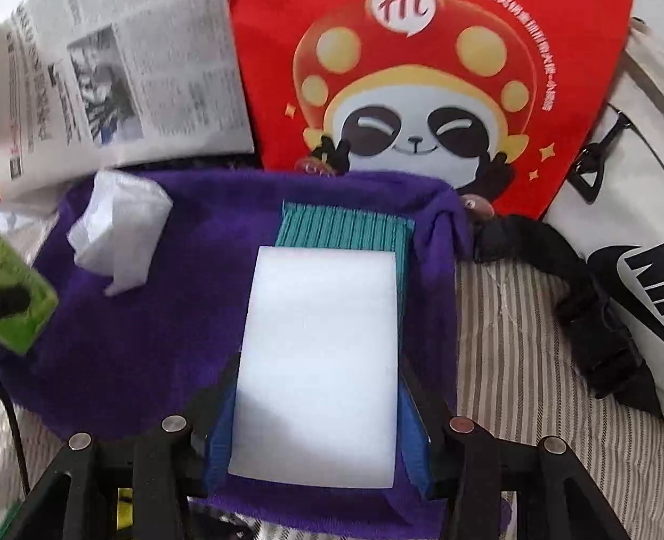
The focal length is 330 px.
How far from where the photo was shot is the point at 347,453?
88mm

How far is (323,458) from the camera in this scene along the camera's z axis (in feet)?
0.288

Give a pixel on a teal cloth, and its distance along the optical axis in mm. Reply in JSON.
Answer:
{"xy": [342, 230], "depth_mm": 217}

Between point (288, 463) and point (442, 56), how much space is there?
199mm

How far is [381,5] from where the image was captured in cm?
12.9

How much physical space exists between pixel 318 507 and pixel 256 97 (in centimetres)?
24.4

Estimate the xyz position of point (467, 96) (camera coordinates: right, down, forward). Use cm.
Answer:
(7.9, -10.0, 15.9)

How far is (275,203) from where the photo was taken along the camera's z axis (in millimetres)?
235

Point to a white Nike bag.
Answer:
(657,262)

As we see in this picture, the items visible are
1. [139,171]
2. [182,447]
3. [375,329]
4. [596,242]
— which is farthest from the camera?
[139,171]

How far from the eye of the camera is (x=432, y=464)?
0.065 metres

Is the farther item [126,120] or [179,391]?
[126,120]

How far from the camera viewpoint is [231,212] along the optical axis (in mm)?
244

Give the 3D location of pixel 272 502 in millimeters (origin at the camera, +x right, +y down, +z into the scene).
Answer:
(-29, 116, 132)

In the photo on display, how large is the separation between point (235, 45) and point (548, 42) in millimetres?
183

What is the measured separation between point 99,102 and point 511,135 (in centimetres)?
30.9

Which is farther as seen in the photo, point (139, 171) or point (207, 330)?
point (139, 171)

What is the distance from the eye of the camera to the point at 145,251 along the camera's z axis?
217 millimetres

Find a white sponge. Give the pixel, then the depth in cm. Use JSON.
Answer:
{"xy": [320, 368], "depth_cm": 9.6}

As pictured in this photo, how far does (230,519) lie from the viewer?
0.139m
